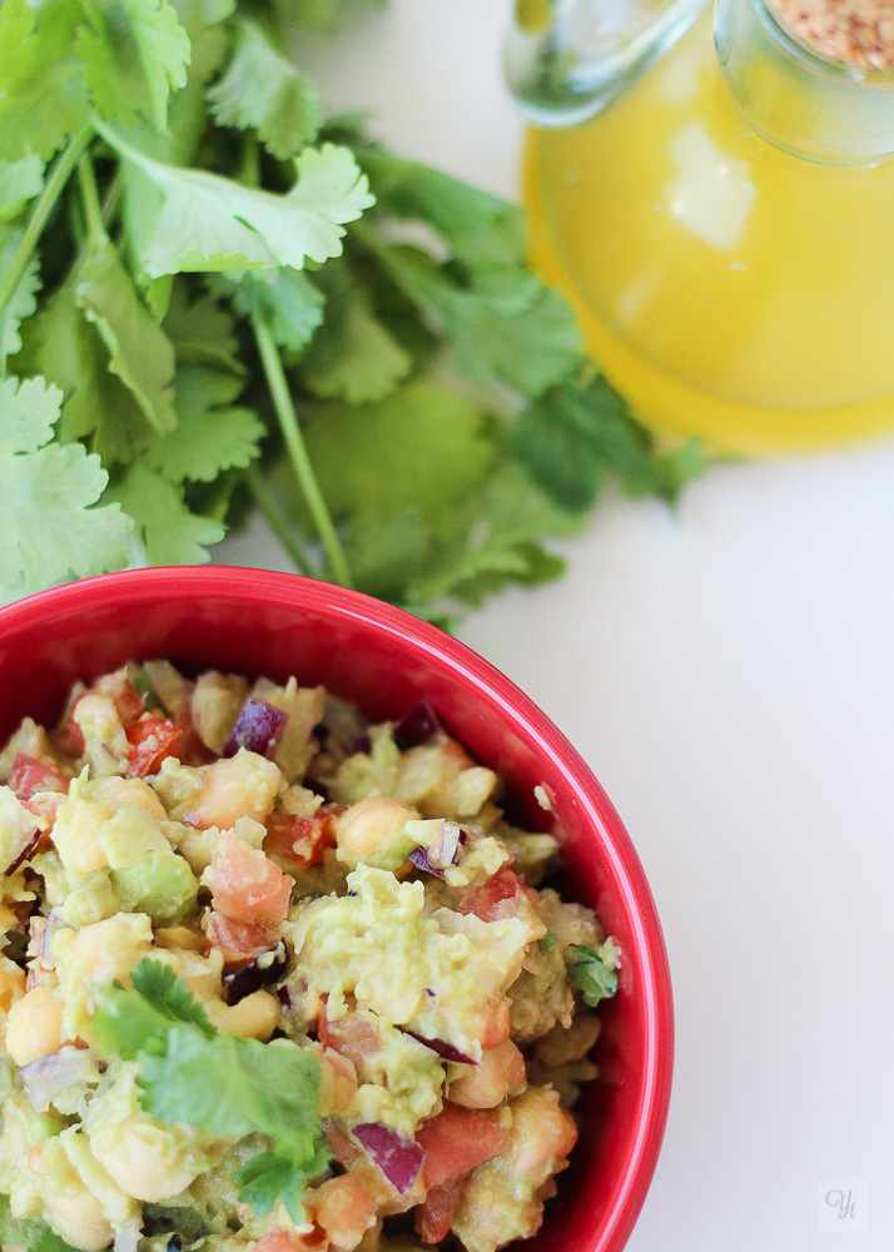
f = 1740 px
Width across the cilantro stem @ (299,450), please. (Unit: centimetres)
0.3 centimetres
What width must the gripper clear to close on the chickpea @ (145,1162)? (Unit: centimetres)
0.9 centimetres
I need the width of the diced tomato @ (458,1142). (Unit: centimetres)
1.1 centimetres
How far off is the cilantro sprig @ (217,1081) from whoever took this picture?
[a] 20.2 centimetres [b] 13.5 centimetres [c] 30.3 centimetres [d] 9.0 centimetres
a
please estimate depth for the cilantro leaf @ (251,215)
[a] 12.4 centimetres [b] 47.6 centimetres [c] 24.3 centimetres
c
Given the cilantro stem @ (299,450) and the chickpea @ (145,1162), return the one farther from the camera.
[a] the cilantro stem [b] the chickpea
a
